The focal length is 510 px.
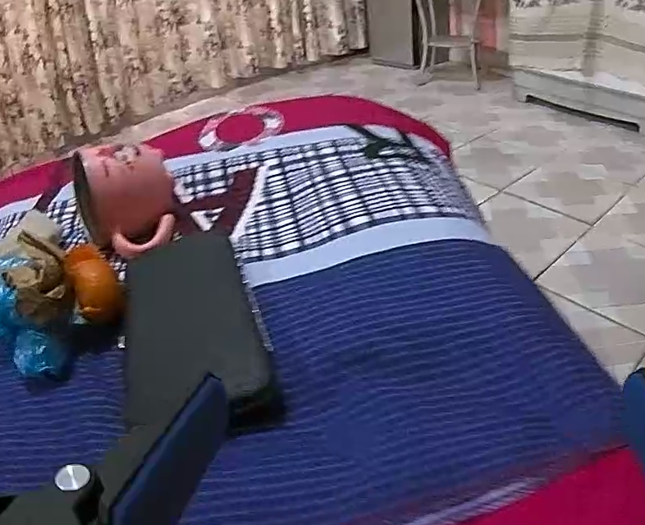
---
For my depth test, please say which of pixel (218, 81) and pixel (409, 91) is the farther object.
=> Pixel (218, 81).
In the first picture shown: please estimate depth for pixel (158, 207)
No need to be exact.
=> 0.4 m.
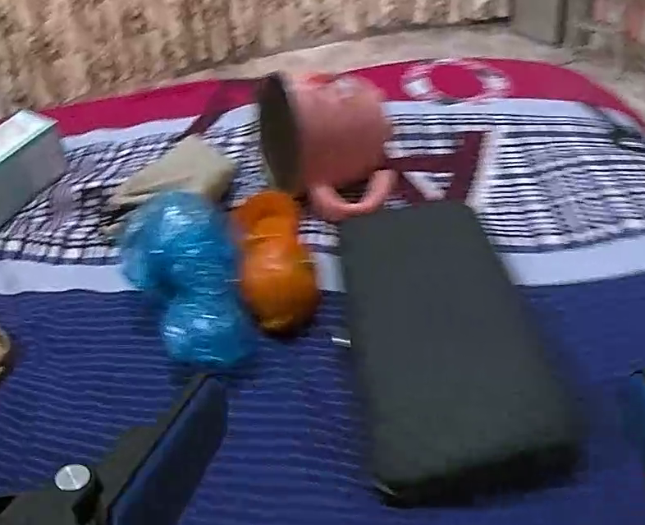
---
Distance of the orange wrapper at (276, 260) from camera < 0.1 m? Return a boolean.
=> False
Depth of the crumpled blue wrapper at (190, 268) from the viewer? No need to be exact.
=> 0.2 m.
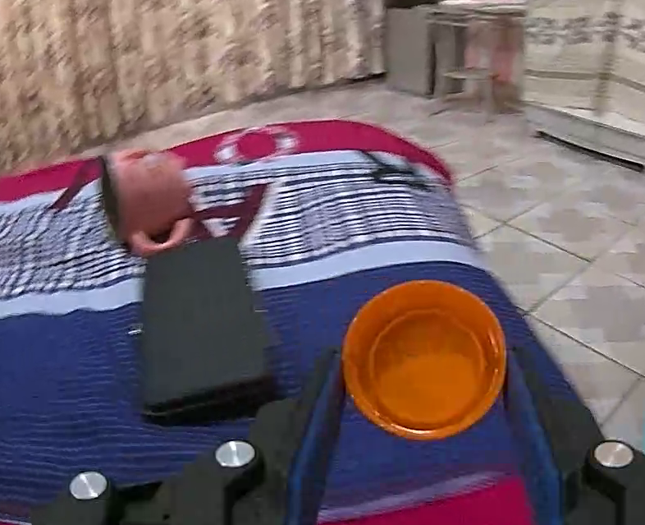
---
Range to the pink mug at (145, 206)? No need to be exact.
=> 0.4 m.
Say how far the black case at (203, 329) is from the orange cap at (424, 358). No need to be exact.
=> 0.2 m.
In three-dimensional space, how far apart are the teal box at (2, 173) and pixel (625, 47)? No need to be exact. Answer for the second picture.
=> 2.6 m.
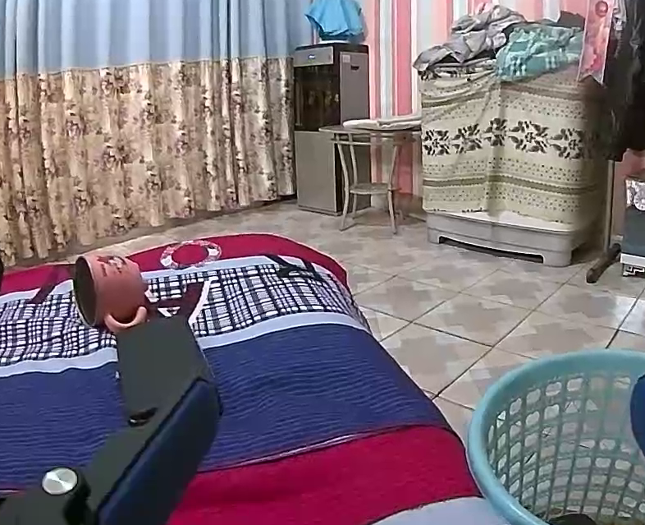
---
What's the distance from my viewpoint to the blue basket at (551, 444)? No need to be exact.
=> 0.4 m.
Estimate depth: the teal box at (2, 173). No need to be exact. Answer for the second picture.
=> 0.3 m.
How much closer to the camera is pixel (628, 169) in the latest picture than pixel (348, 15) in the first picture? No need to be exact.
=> 0.9 m.
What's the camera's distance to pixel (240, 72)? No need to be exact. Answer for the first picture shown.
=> 2.6 m.
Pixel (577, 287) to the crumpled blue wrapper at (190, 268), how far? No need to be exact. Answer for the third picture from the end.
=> 0.2 m.
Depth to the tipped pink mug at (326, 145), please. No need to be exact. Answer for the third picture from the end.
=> 0.3 m.
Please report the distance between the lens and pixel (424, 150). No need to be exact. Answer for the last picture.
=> 2.3 m.
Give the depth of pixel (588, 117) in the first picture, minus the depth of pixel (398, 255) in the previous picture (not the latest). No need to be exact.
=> 1.4 m.
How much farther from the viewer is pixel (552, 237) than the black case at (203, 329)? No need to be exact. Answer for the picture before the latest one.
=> 1.0 m.
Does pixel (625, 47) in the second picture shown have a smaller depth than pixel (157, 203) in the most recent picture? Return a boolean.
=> True
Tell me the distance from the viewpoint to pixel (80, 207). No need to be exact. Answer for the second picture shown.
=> 0.3 m.
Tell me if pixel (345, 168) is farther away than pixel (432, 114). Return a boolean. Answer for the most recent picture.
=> True
